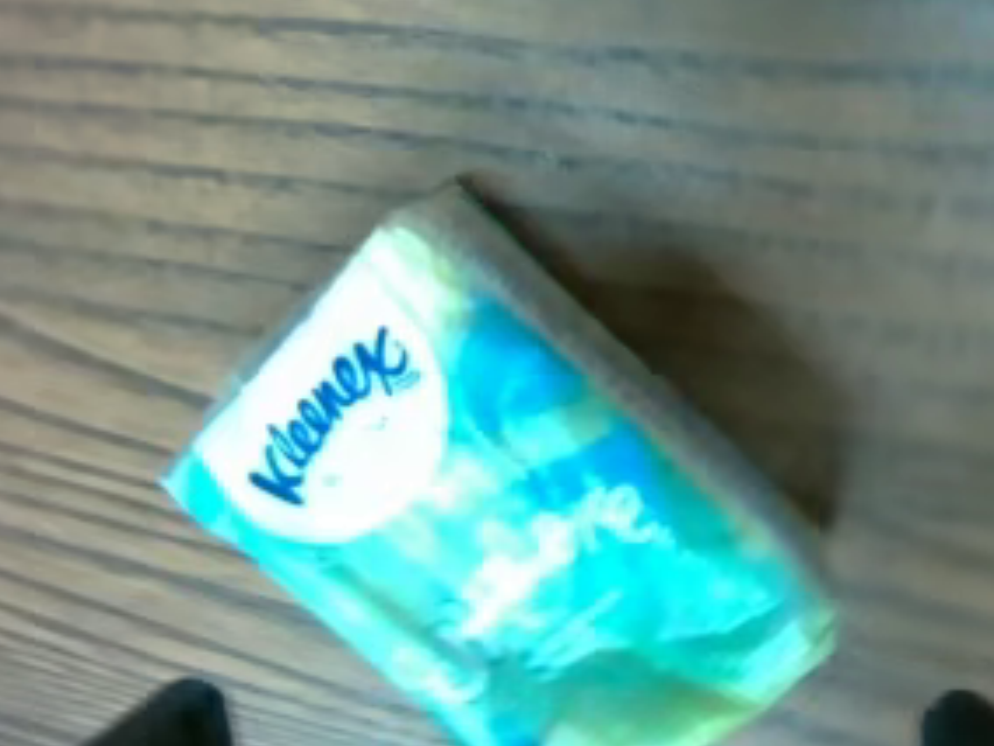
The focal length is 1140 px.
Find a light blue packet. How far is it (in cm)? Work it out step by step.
Location: (449, 467)
Edge pixels: (295, 321), (722, 731)
Span in the image = √((722 - 295)² + (731 - 321)²) = 592 px
True span ≈ 7.1 cm
Distance from the camera = focal length · true span / span in the image = 1140 · 7.1 / 592 = 13.7 cm
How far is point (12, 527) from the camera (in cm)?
18.2
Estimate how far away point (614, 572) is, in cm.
13.3
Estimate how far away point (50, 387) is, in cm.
17.4
